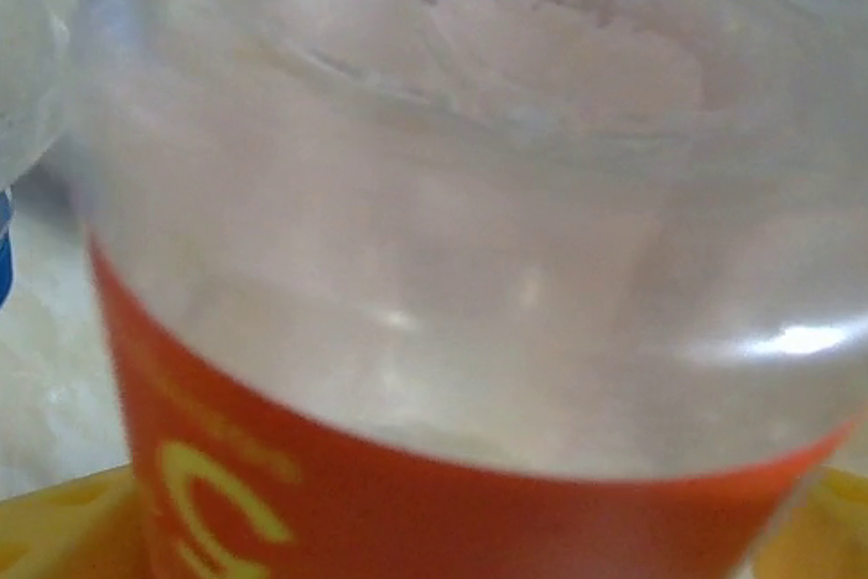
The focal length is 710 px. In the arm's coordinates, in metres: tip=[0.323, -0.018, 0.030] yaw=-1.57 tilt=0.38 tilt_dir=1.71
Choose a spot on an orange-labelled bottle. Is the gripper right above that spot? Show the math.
Orange-labelled bottle: pixel (481, 328)
Spot straight below the gripper: (478, 472)
Gap right in the picture ≈ -0.001 m
Gap up in the picture ≈ 0.020 m
Picture right, in the arm's axes = (cos(yaw), sin(yaw)) = (cos(-1.57), sin(-1.57)) = (0.001, -1.000)
Picture up, in the arm's axes = (-sin(yaw), cos(yaw)) = (1.000, 0.001)
Move = gap right * picture right + gap up * picture up = -0.001 * (0.001, -1.000) + 0.020 * (1.000, 0.001) = (0.020, 0.001) m
Goal = tip + move = (0.323, -0.018) + (0.020, 0.001) = (0.343, -0.017) m
Distance to move = sqrt(0.020^2 + 0.001^2) = 0.02002 m
Lined up (within 0.02 m)? 0.02002 >= 0.02, so no
